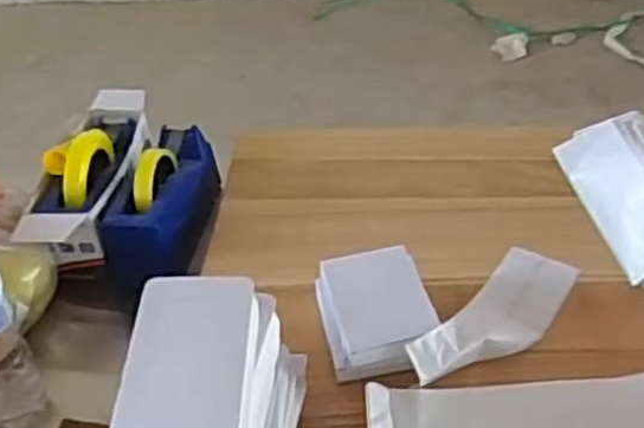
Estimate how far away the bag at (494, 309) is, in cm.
82.1
